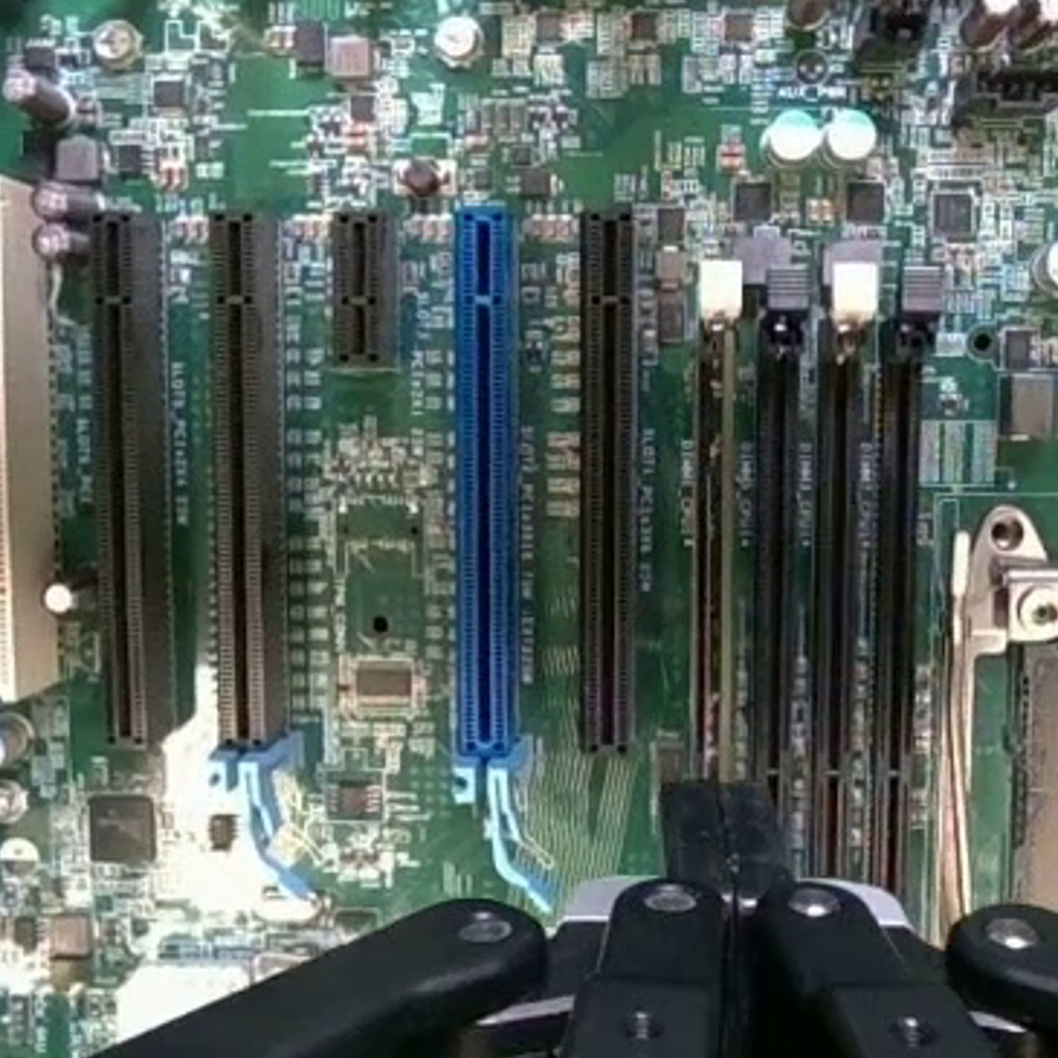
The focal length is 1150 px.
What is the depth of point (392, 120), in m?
0.190
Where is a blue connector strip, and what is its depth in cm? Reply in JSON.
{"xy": [488, 247], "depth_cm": 18.5}
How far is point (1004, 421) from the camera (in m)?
0.190
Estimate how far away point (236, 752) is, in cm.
19.0
